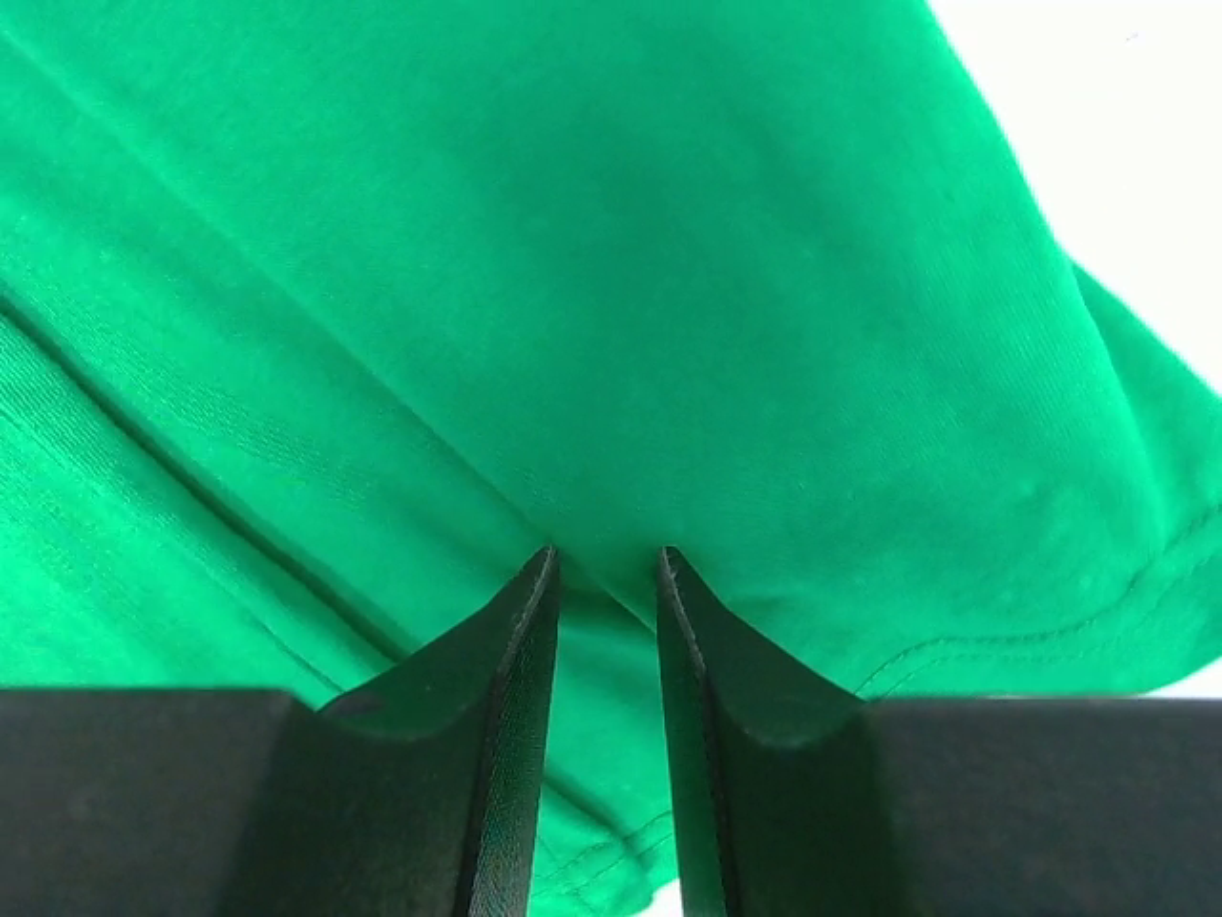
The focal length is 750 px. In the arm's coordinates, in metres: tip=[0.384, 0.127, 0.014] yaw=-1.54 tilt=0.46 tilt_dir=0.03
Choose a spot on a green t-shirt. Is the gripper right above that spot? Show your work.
Green t-shirt: pixel (396, 295)
Going straight down, the gripper lands at: (604, 558)
Gap right in the image ≈ -0.036 m
Gap up in the image ≈ 0.052 m
Image right, in the arm's axes = (cos(yaw), sin(yaw)) = (cos(-1.54), sin(-1.54)) = (0.031, -1.000)
Image up, in the arm's axes = (-sin(yaw), cos(yaw)) = (1.000, 0.031)
Move = gap right × image right + gap up × image up = -0.036 × (0.031, -1.000) + 0.052 × (1.000, 0.031) = (0.051, 0.038) m
Goal = tip + move = (0.384, 0.127) + (0.051, 0.038) = (0.435, 0.165) m
Length of the move = √(0.051² + 0.038²) = 0.064 m
Lined up (within 0.02 m)? 0.064 ≥ 0.02, so no
